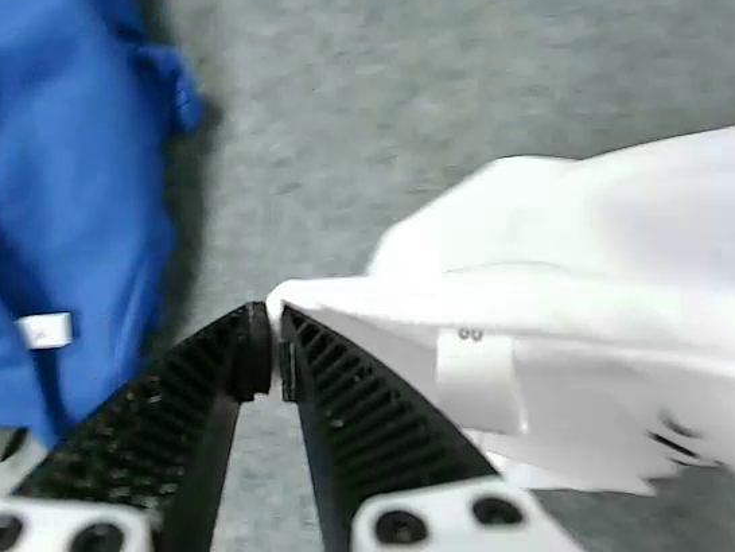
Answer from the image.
Could you tell me how long the white label is in the real world? Reply in plain English.
It comes to about 2.0 cm.
how wide would u say the white label is
Reply in plain English.
About 1.4 cm, judging by the image.
i need the depth for the blue cloth shirt
Reply in plain English.
Its depth is about 24.7 cm.
How far does the white label lie from the point of view of this shot? Reply in plain English.
24.3 cm, roughly.
